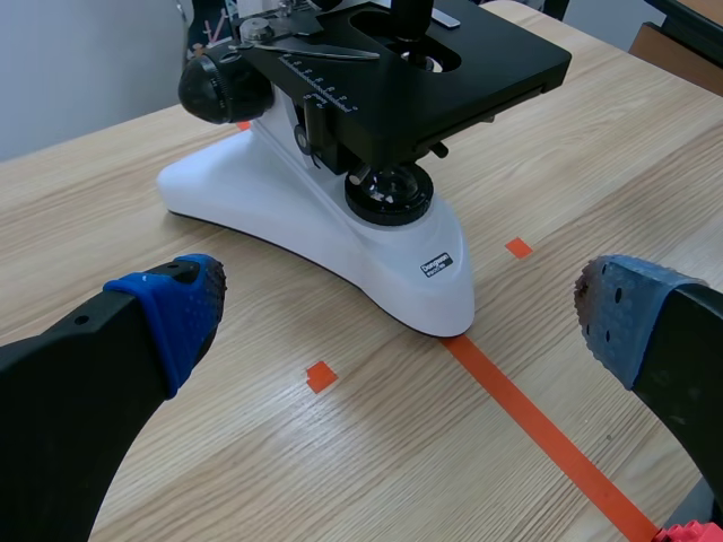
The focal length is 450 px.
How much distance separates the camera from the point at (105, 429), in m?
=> Depth: 0.077m.
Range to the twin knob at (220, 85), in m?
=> Approximately 0.293m.
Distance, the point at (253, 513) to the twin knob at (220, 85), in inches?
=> Straight line: 10.7in.
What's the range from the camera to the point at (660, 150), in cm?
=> Looks like 49.6cm.
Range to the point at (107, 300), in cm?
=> 8.3cm.
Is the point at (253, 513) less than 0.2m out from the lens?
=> No.
